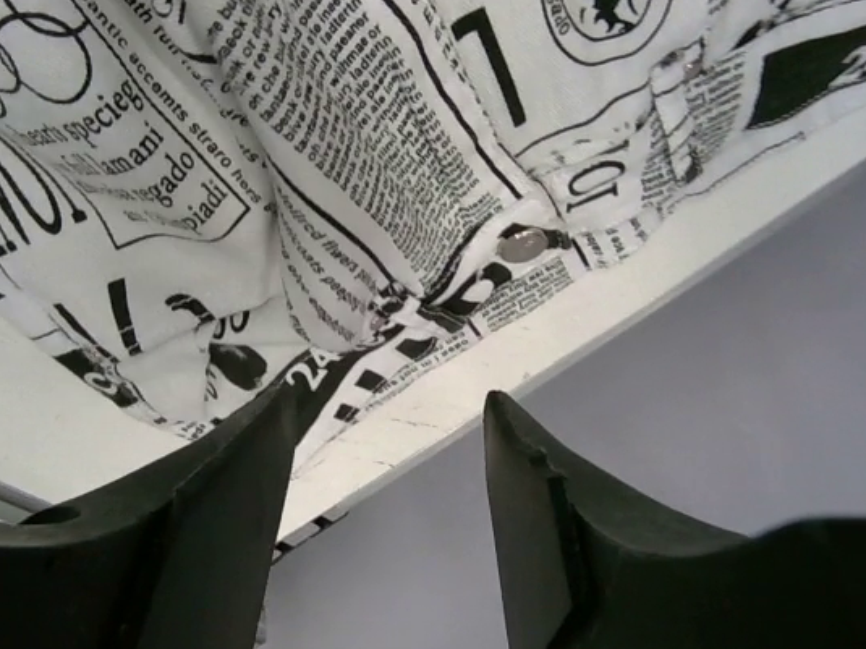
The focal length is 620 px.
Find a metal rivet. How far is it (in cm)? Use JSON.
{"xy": [520, 246], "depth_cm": 24.6}
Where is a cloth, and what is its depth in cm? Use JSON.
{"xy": [233, 157], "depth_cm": 19.2}
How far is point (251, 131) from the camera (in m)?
0.187
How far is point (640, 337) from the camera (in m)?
0.330
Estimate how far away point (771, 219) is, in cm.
29.9
